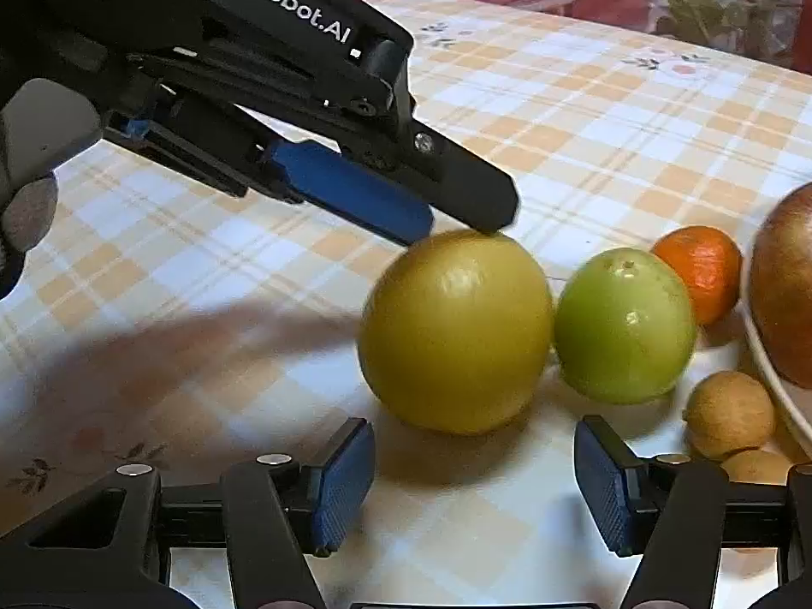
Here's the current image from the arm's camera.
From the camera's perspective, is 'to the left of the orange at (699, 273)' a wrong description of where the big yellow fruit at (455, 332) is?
No.

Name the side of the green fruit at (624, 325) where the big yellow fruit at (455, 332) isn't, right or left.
Right.

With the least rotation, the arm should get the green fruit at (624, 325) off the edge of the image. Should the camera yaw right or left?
Left.

